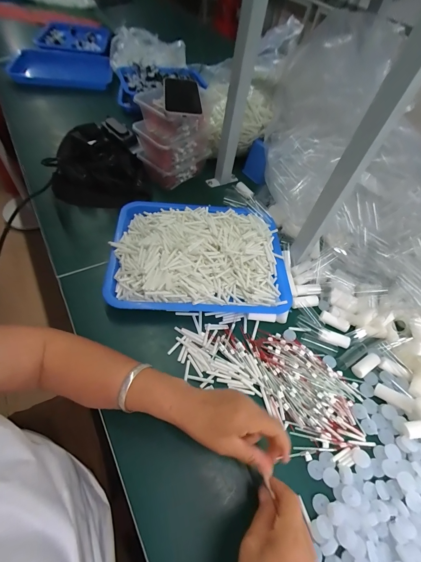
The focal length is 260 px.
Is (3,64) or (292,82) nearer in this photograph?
(292,82)

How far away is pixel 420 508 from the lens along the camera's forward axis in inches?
12.99

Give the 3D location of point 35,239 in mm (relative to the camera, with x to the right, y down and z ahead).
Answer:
(-927, -218, 1377)

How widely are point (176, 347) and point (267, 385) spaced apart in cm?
15.3

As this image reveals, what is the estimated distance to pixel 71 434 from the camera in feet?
1.373

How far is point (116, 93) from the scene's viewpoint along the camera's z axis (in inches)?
28.98

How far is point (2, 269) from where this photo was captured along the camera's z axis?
4.533 feet

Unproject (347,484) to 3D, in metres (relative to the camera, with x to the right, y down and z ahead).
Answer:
(0.178, 0.263, 0.337)

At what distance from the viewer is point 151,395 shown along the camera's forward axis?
1.034ft

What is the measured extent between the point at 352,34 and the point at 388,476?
0.795 metres

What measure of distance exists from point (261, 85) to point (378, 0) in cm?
25.9

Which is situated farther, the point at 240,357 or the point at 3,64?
the point at 3,64

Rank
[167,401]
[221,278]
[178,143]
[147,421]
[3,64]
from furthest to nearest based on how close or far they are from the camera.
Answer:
1. [3,64]
2. [178,143]
3. [221,278]
4. [147,421]
5. [167,401]

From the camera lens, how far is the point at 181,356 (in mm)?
413

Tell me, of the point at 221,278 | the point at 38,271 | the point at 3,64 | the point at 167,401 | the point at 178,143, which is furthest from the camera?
the point at 38,271

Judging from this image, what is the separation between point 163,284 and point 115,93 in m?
0.638

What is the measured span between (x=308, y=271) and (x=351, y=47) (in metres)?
0.485

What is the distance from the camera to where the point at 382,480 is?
35.0 cm

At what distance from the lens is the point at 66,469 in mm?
335

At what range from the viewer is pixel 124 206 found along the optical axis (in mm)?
541

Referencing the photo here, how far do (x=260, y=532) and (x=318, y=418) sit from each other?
0.572 feet

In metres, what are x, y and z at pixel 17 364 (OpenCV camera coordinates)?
(-0.218, 0.094, 0.295)

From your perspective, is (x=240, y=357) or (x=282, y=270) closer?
(x=240, y=357)
